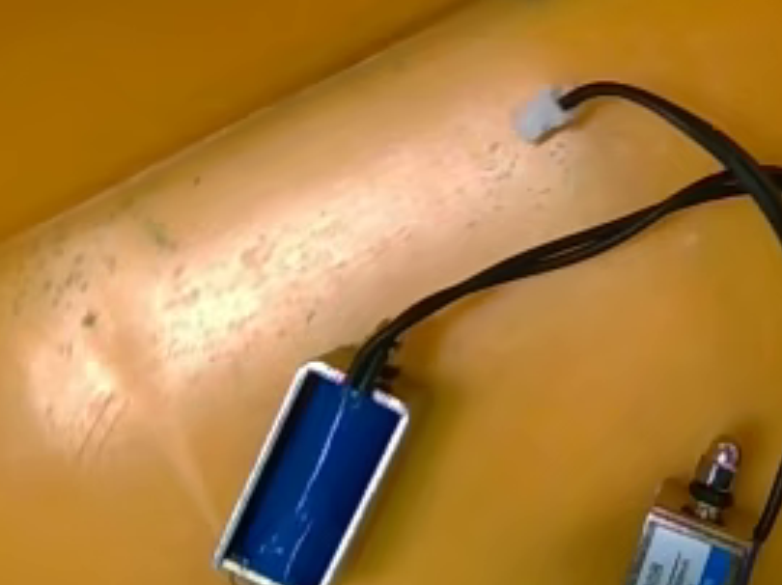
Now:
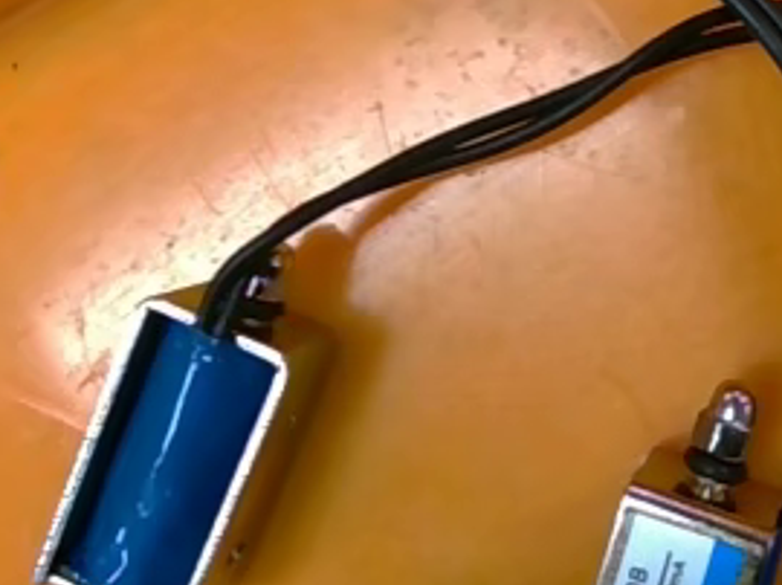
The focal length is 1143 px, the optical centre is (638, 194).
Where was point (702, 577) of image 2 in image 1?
[701, 571]
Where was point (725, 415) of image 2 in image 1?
[719, 459]
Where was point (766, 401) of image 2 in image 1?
[748, 448]
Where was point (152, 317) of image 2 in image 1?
[309, 375]
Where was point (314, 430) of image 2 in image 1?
[413, 459]
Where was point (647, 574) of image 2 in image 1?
[662, 568]
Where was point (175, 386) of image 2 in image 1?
[326, 425]
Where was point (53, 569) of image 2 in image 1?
[226, 555]
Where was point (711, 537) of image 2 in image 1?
[708, 543]
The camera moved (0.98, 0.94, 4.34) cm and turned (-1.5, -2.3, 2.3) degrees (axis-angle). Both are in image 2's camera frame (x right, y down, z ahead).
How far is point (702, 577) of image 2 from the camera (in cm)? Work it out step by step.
In image 1: (701, 571)
Lens distortion: small
Without the rotation = (701, 571) rotated by (1.5, 2.3, -2.3) degrees = (761, 536)
Shift in x = 761 - 702 = 59 px
Pixels from centre = 761 - 638 = 123 px
Depth = (focal length * move right - pixels from centre * move ahead) / shift = (1143 * 0.98 - 123 * 4.34) / 59 = (1120.14 - 533.82) / 59 = 586.32 / 59 = 9.9 cm
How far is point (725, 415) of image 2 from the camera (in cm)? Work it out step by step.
In image 1: (719, 459)
Lens distortion: small
Without the rotation = (719, 459) rotated by (1.5, 2.3, -2.3) degrees = (775, 424)
Shift in x = 775 - 725 = 50 px
Pixels from centre = 775 - 638 = 137 px
Depth = (focal length * move right - pixels from centre * move ahead) / shift = (1143 * 0.98 - 137 * 4.34) / 50 = (1120.14 - 594.58) / 50 = 525.56 / 50 = 10.5 cm
